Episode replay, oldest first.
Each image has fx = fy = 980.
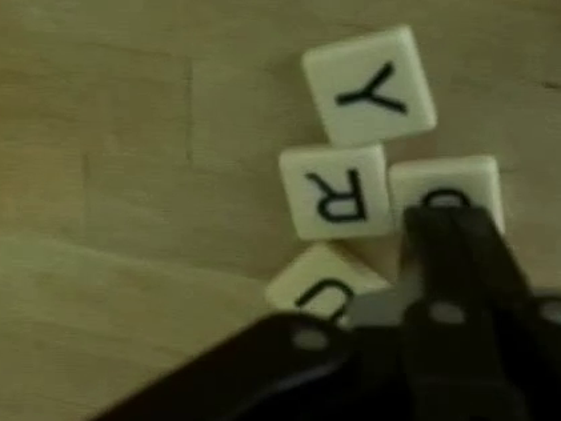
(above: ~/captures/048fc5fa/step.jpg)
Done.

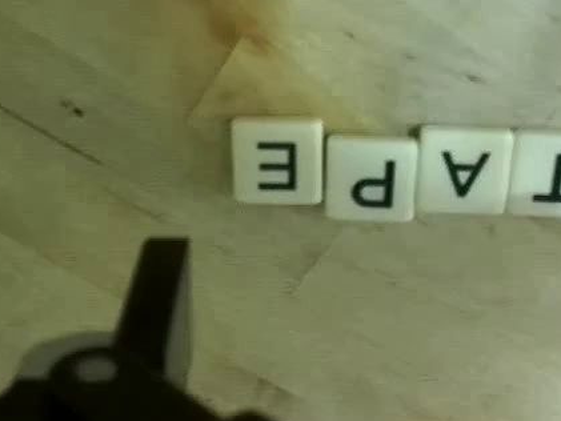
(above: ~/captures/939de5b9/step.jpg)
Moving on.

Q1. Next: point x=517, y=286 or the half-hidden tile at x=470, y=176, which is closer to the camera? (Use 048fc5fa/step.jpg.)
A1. point x=517, y=286

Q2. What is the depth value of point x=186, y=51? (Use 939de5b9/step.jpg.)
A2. approx. 7.7 inches

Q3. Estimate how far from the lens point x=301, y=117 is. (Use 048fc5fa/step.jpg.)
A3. approx. 6.8 inches

